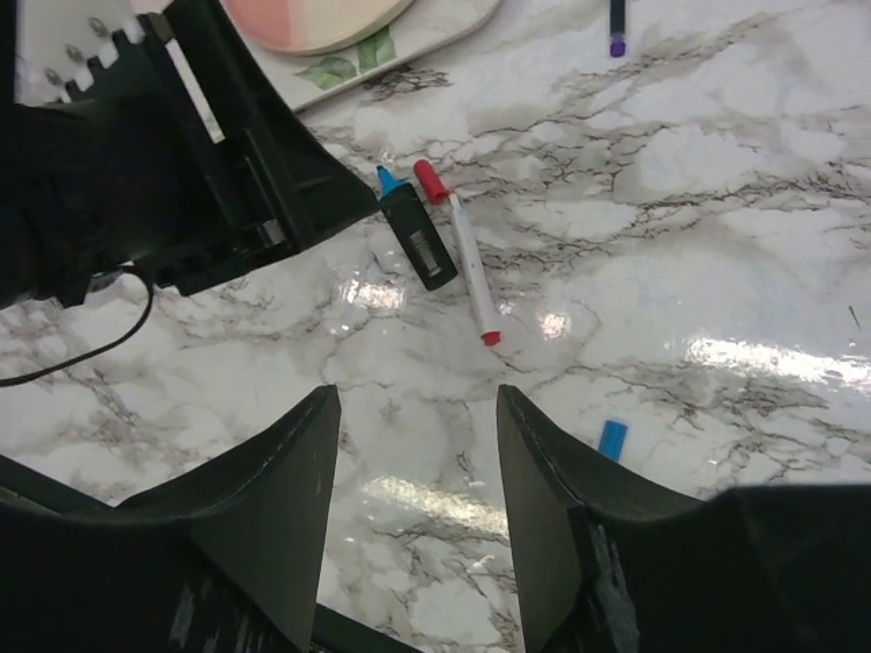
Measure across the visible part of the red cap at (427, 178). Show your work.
Physical size ≈ 3.3 cm
Endpoints: (416, 162), (442, 200)
Size in pixels = √((442 - 416)² + (200 - 162)²) = 46 px
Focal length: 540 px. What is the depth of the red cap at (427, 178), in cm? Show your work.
Distance from the camera = focal length × physical size / size in pixels = 540 × 3.3 / 46 = 38.7 cm
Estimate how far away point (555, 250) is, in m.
0.34
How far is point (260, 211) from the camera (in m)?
0.21
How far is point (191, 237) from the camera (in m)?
0.21
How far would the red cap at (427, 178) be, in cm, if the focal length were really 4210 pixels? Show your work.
Distance from the camera = focal length × physical size / size in pixels = 4210 × 3.3 / 46 = 302.0 cm
